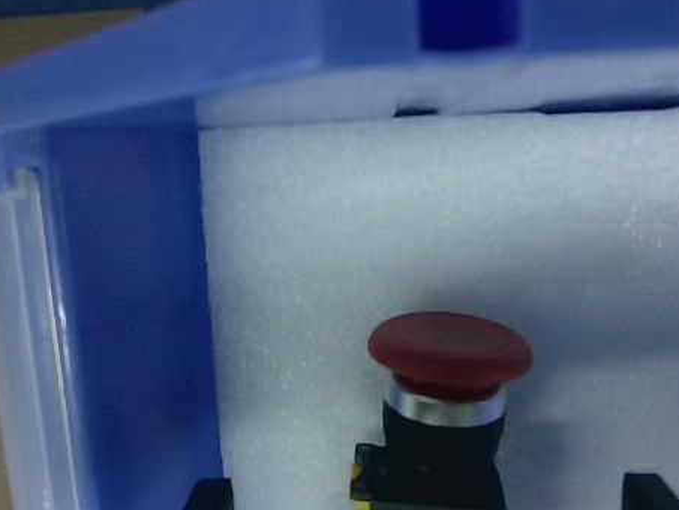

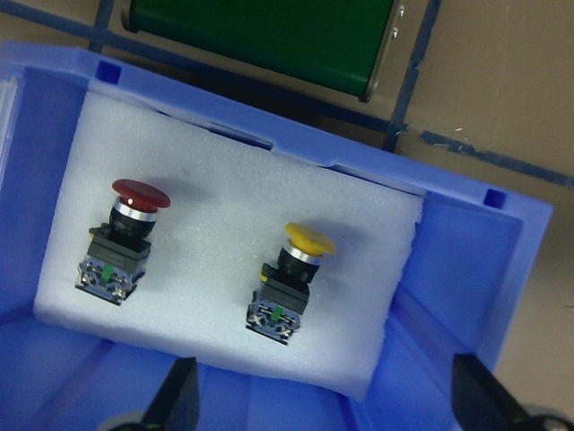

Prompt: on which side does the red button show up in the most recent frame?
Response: left

